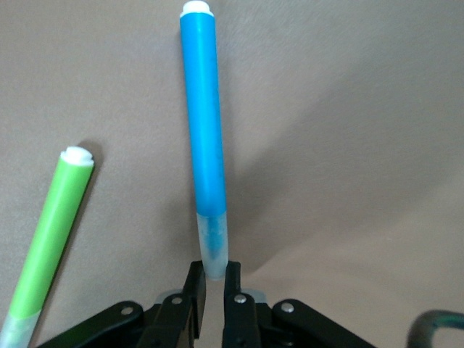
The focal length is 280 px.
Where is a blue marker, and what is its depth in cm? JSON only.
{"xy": [197, 18], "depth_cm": 11.4}
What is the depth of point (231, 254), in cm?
16.2
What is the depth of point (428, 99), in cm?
15.5
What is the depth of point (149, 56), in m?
0.135
